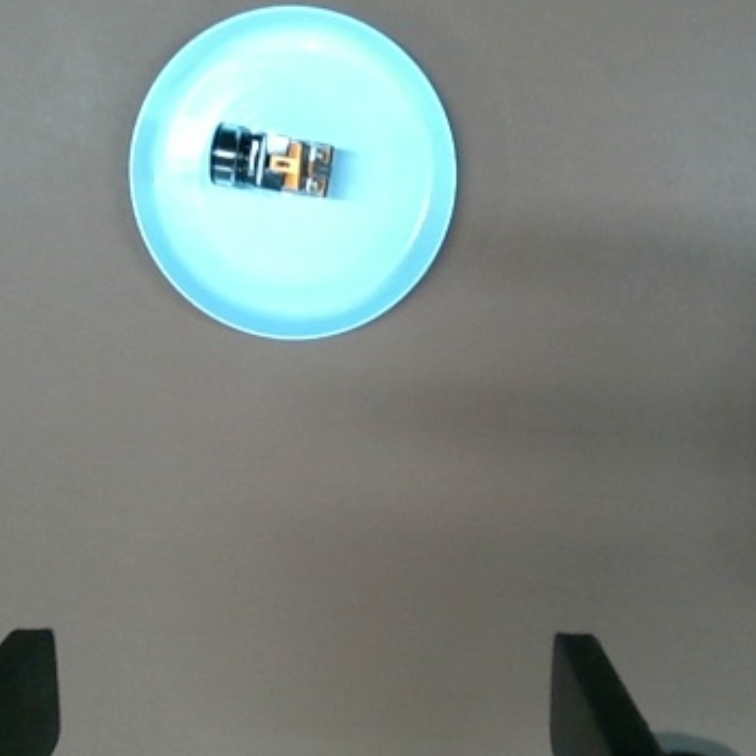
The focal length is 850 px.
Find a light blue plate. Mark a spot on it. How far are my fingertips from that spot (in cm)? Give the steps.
Where the fingertips would meet: pixel (303, 679), depth ~ 16.4 cm
Light blue plate: pixel (290, 266), depth ~ 50.0 cm
Forward = object depth - fingertip depth = 50.0 - 16.4 = 33.6 cm
Right of the fingertips ~ -2.9 cm
Down from the fingertips ~ -11.9 cm
Straight-line distance = sqrt(forward**2 + right**2 + down**2) = sqrt(33.6**2 + (-2.9)**2 + (-11.9)**2) = 35.8 cm
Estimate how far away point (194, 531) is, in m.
0.538
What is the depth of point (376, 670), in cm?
56.0
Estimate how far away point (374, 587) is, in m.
0.548
